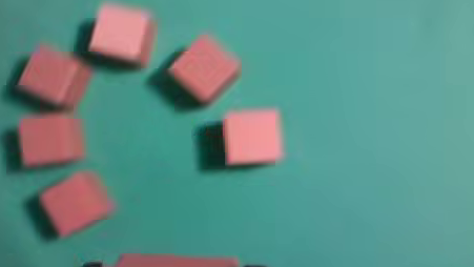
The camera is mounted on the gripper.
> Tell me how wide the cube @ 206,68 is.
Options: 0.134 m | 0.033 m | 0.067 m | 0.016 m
0.033 m
